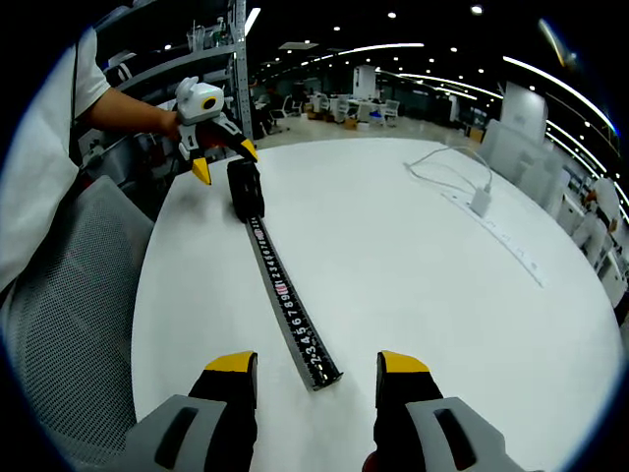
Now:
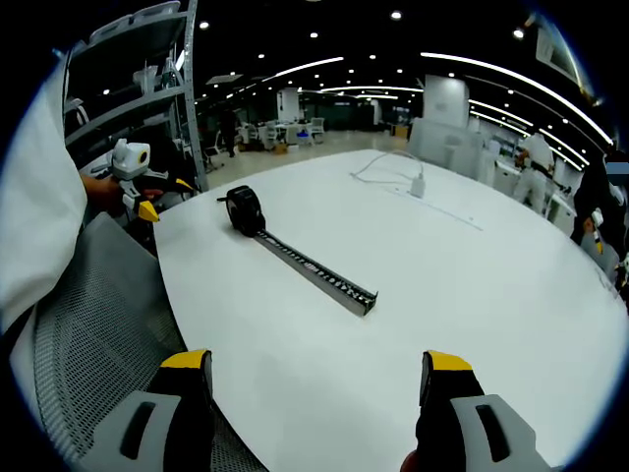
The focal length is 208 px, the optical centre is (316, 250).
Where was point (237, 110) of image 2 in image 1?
[312, 79]
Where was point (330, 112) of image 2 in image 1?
[407, 98]
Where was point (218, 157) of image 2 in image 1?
[285, 121]
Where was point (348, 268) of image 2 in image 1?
[335, 301]
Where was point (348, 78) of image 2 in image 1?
[428, 67]
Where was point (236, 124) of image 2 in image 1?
[308, 92]
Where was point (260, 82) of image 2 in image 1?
[337, 54]
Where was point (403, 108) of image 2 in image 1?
[481, 111]
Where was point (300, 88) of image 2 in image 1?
[378, 68]
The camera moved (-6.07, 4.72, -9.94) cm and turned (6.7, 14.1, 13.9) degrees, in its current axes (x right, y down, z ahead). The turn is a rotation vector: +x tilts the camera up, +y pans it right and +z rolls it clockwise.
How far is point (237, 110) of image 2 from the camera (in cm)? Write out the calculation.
Match in image 1: (312, 79)
Lens distortion: too large to triangulate
Depth by eye ≈ 404.9 cm
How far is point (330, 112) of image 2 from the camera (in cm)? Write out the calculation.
Match in image 1: (407, 98)
Lens distortion: too large to triangulate
Depth by eye ≈ 456.9 cm
